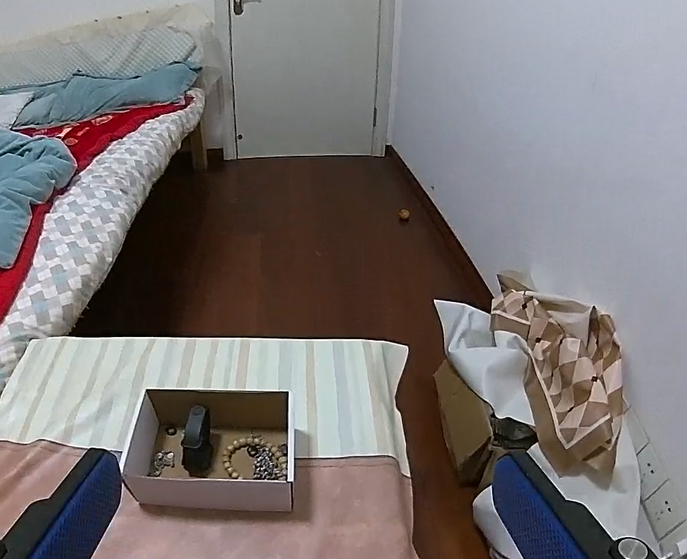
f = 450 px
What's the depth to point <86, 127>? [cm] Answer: About 145.2 cm.
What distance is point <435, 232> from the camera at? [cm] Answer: About 183.5 cm.
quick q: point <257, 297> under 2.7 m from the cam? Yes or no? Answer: Yes.
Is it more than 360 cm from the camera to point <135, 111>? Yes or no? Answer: No.
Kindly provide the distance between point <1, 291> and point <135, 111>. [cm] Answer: About 119.1 cm.
